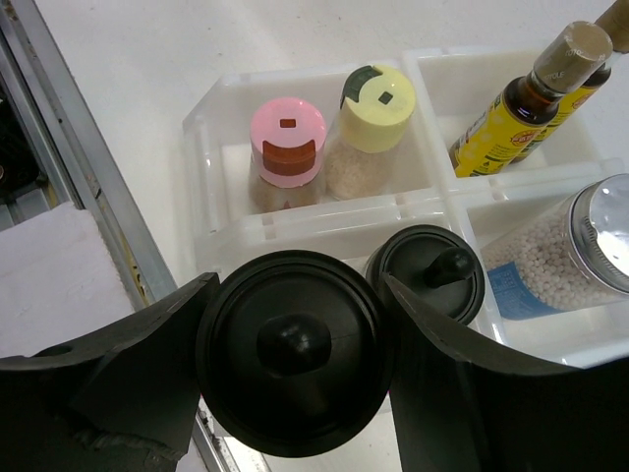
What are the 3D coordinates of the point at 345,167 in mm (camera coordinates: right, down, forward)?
(22, -54, 282)

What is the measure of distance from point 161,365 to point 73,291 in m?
0.257

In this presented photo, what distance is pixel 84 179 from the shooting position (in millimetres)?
340

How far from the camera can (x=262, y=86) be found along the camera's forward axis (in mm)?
281

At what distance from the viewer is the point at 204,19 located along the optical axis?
0.391 meters

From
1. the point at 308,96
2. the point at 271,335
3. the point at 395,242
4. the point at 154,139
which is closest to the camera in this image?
the point at 271,335

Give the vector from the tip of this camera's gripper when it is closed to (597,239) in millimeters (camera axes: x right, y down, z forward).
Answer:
(134, -18, 22)

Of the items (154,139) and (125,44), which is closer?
(154,139)

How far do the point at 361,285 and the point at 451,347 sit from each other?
0.043 metres

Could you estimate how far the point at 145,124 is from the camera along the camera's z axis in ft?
1.147

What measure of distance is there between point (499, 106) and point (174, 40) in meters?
0.312

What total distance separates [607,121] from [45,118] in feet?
1.800

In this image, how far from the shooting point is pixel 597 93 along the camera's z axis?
1.285ft

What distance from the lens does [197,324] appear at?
119 millimetres

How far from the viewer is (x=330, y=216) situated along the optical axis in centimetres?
24.9

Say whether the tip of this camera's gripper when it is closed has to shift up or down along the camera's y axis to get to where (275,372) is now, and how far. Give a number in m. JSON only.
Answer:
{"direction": "down", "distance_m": 0.020}

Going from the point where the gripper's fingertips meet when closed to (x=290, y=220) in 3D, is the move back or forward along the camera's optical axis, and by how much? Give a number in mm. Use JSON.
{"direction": "forward", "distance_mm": 97}

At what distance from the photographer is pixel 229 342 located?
11.1 centimetres

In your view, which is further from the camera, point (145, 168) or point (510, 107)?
point (145, 168)

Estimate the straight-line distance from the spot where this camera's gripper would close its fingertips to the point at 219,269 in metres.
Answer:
0.123

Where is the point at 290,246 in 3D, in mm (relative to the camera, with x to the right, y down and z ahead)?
(-16, 3, 250)

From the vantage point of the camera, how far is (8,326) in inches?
11.36

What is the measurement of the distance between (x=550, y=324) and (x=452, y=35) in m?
0.303

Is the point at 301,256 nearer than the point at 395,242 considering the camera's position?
Yes

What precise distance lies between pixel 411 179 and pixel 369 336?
0.191 meters

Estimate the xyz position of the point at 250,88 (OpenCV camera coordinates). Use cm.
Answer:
(-4.7, -11.2, 28.1)

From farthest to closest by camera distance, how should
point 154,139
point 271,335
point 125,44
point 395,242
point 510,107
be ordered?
point 125,44, point 154,139, point 510,107, point 395,242, point 271,335
